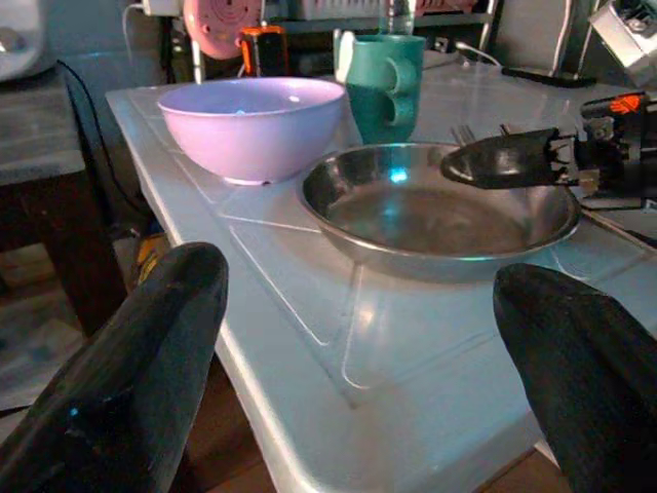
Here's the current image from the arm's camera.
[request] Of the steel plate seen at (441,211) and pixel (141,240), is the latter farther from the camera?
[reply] Yes
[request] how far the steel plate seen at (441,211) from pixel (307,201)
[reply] About 0.095m
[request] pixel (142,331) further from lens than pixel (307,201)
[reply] No
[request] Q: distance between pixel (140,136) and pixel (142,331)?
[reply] About 0.450m
